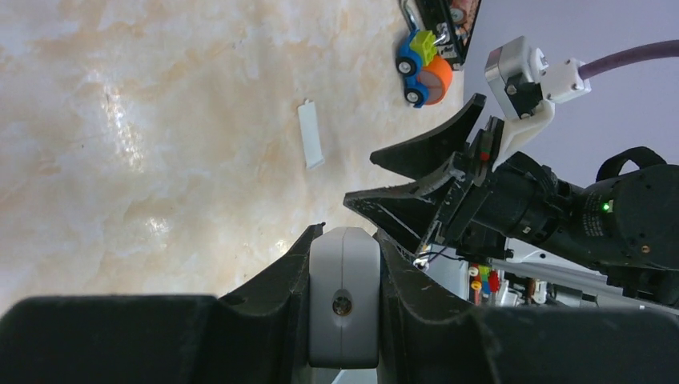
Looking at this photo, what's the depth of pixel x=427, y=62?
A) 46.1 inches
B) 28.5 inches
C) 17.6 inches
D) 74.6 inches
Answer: C
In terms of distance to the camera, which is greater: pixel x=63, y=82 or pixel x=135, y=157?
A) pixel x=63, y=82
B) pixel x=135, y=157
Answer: B
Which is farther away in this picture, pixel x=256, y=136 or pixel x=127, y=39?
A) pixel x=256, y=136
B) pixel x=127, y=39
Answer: A
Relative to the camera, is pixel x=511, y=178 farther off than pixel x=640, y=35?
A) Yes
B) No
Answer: B
